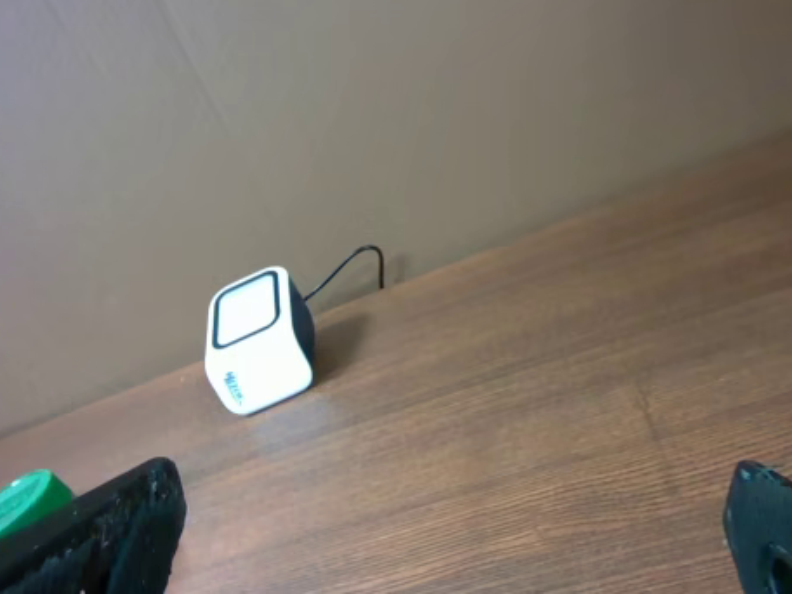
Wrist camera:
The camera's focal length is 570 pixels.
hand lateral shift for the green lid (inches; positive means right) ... -11.1
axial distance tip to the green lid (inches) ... 8.2
